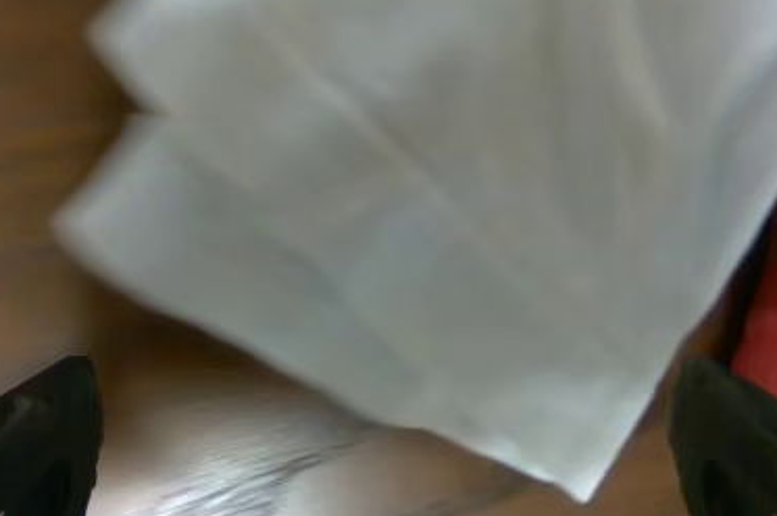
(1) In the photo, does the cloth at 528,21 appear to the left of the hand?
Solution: No
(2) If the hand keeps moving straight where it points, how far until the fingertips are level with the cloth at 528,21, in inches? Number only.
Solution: 1.6
